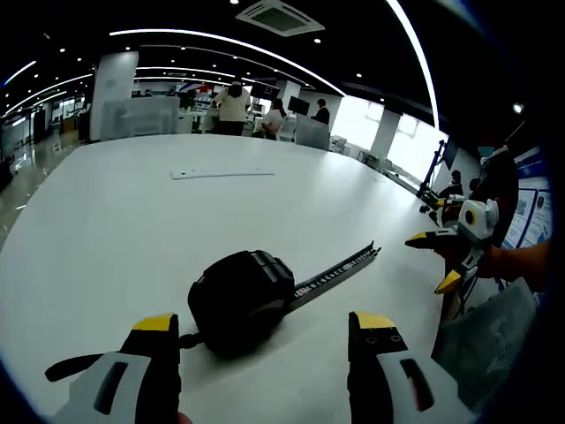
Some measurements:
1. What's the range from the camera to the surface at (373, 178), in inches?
approximately 41.5 inches
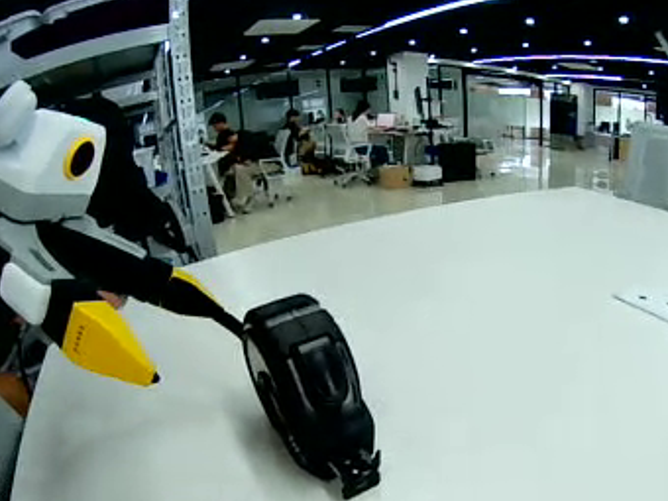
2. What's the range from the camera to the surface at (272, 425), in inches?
approximately 9.6 inches
